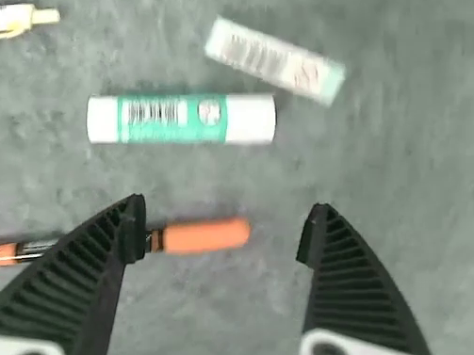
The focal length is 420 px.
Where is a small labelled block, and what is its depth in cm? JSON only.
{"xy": [275, 59], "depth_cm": 18.2}
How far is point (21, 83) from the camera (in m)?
0.196
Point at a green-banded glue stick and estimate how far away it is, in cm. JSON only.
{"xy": [182, 121], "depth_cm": 18.3}
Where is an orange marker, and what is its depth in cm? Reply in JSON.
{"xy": [172, 237], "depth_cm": 20.5}
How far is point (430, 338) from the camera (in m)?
0.240
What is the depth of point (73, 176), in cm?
20.8
